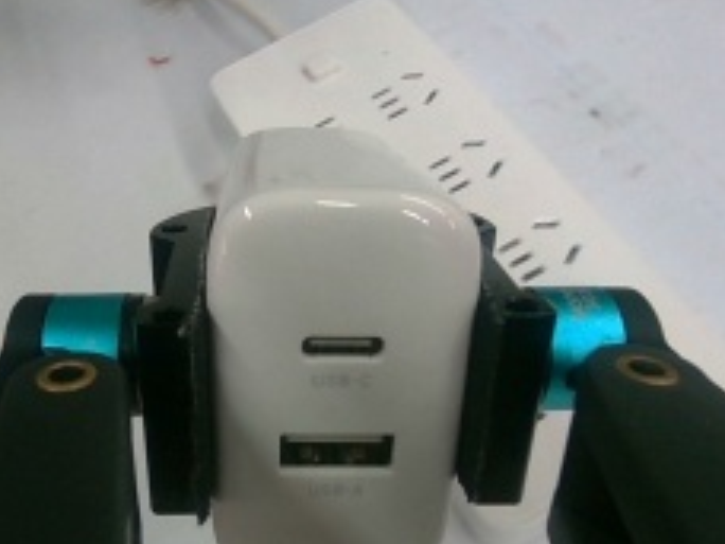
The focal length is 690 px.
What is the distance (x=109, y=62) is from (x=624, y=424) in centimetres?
33.2

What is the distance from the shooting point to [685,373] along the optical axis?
0.084 metres

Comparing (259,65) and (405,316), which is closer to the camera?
(405,316)

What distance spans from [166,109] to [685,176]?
0.717 ft

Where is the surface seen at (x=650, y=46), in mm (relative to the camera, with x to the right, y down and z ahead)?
(116, -92, 308)

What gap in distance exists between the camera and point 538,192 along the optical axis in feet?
0.797

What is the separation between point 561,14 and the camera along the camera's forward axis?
1.058 feet

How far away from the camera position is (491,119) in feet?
0.852

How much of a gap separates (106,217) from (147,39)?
0.109m

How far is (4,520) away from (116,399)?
0.019m

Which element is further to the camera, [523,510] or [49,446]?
[523,510]

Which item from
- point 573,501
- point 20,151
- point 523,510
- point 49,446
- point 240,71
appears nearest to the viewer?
point 49,446

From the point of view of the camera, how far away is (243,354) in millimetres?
89

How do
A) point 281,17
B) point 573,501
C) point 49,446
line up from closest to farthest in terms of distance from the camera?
point 49,446
point 573,501
point 281,17

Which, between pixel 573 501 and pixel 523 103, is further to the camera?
pixel 523 103

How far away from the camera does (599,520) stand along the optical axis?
0.256 ft

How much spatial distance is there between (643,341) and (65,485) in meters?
0.076

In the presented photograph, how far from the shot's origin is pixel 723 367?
0.207 m

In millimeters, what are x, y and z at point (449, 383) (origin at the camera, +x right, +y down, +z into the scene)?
(11, 15, 94)

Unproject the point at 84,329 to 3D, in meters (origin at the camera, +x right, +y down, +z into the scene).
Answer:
(-0.038, 0.008, 0.089)

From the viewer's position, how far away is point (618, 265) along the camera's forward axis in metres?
0.226

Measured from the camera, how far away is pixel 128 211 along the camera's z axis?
0.962ft

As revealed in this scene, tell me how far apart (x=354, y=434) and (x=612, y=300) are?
0.040 metres
